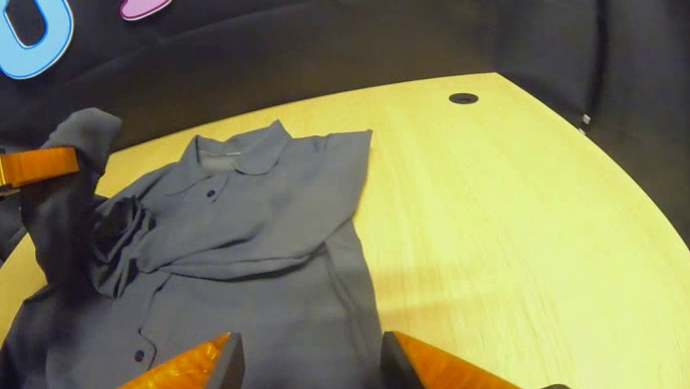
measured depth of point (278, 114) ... 61.3 cm.
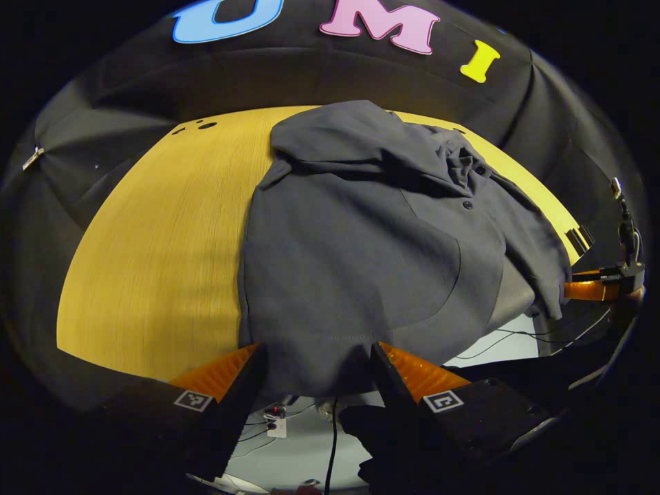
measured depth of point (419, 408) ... 5.8 cm.
